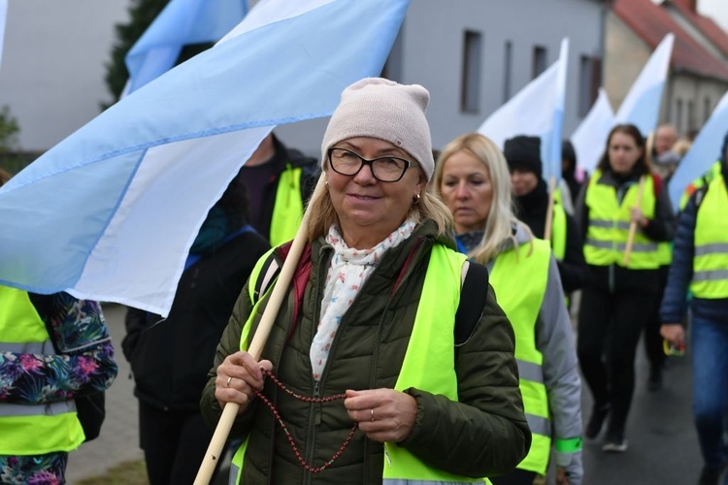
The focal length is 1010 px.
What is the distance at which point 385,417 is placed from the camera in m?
2.18

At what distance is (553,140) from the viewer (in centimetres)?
671

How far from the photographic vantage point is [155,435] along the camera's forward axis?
160 inches

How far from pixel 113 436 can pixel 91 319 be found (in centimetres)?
362

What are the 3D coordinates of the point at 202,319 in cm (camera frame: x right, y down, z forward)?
(-64, 30, 399)

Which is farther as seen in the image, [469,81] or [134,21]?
[469,81]

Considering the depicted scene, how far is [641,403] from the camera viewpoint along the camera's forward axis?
26.8 ft

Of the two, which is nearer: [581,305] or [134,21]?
[581,305]

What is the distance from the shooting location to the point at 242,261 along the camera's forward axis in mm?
4051

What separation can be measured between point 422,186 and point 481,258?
1.36 metres

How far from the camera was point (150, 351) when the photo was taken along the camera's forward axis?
13.2ft

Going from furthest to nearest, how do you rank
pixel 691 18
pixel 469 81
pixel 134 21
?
pixel 691 18 > pixel 469 81 > pixel 134 21

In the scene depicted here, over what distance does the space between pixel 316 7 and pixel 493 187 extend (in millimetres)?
1165

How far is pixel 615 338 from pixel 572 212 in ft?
5.85

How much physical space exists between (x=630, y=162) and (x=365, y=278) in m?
5.16

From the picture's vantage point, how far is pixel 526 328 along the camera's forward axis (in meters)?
3.74

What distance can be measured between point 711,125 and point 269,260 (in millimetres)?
5943

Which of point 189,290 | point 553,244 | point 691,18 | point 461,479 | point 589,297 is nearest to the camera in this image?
point 461,479

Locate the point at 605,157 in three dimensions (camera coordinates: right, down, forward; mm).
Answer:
(1747, -615, 7324)

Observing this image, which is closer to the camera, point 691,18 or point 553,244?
point 553,244

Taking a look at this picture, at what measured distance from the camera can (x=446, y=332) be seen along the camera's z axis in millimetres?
2295

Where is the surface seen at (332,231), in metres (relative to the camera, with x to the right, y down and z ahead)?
(-0.08, -0.03, 2.52)

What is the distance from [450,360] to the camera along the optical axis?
7.57ft
